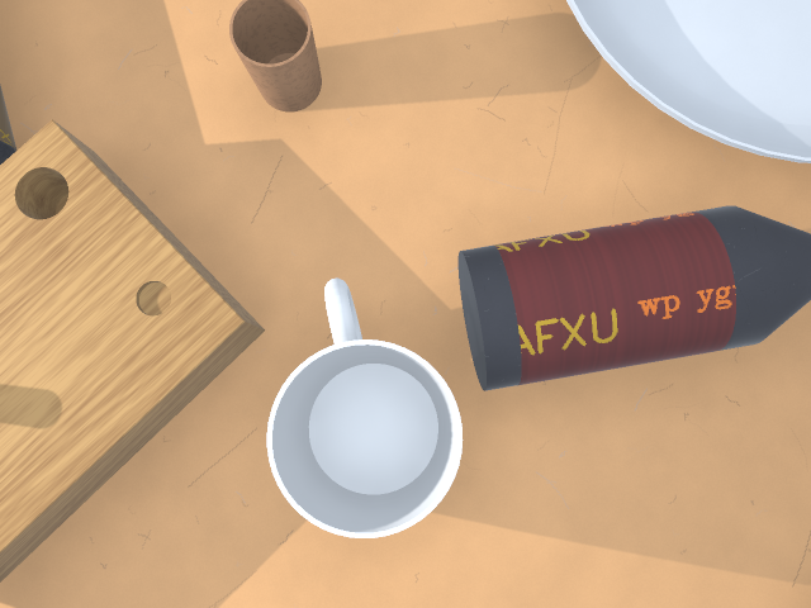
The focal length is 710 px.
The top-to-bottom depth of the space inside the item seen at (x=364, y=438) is 7.1 cm.
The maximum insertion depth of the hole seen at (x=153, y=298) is 0.4 cm.
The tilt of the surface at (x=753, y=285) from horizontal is 15 degrees.
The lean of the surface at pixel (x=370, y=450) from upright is 90 degrees.
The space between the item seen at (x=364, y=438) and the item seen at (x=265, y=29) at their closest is 9.6 cm.
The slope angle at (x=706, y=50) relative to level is 0 degrees.
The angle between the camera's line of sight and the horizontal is 83 degrees.
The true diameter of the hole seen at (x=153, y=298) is 1.5 cm.
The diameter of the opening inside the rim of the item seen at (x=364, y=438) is 7.1 cm.
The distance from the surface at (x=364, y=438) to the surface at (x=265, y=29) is 20.3 cm.
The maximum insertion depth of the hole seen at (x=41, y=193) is 3.6 cm.
